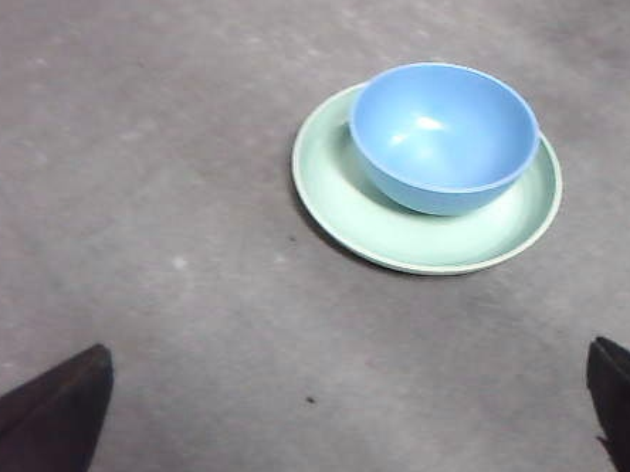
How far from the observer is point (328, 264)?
17.79 inches

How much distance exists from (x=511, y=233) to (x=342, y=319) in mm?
136

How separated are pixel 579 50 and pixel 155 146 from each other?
0.404 metres

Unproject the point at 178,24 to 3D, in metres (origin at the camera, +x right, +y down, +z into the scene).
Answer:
(-0.132, -0.205, 0.623)

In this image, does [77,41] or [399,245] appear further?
[77,41]

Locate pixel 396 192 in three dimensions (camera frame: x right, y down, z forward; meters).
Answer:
(0.057, -0.031, 0.444)

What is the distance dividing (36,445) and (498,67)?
0.561 metres

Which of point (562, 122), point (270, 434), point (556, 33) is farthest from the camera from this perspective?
point (556, 33)

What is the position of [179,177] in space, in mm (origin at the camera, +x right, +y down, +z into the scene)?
(-104, -45, 503)

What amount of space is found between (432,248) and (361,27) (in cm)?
27.7

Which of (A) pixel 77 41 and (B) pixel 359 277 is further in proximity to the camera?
(A) pixel 77 41

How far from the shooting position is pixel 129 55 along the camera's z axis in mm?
594

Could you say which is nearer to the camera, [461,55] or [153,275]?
[153,275]

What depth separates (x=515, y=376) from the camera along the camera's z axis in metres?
0.400

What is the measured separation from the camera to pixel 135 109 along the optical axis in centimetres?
55.0

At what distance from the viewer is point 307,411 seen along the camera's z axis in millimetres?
389

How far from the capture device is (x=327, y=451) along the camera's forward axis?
1.229 feet

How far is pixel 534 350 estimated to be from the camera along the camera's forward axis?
41.0 centimetres

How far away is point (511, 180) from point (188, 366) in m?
0.242

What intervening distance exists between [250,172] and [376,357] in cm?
18.3

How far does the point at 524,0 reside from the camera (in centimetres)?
65.0

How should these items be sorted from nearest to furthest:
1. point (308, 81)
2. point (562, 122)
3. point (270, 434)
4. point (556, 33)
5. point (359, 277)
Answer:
point (270, 434) < point (359, 277) < point (562, 122) < point (308, 81) < point (556, 33)

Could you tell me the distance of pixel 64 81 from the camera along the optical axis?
0.571 m
